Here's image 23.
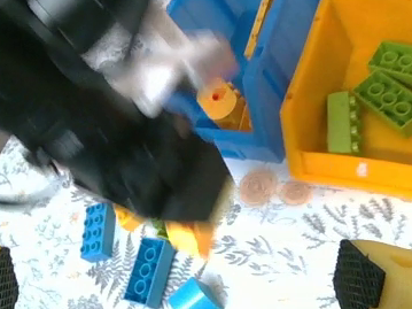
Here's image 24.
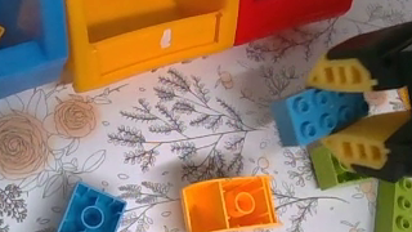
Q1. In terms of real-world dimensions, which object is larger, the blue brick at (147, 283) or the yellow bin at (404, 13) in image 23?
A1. yellow bin

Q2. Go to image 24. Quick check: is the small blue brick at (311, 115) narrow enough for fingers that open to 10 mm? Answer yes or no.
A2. No

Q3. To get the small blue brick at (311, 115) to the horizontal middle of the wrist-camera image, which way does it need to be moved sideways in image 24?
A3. left

